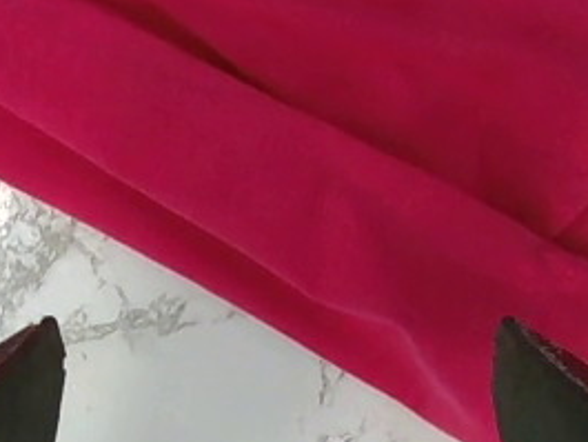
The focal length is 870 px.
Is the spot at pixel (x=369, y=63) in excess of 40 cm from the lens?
No.
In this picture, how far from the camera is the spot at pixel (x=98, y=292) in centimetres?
28.8
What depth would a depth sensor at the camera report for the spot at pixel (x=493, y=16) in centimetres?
26.7
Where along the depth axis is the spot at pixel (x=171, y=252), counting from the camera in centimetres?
27.5
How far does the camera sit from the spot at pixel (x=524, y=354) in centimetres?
13.2
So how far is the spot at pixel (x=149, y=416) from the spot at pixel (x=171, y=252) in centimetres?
5.9
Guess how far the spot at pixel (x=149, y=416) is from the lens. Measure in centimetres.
29.1
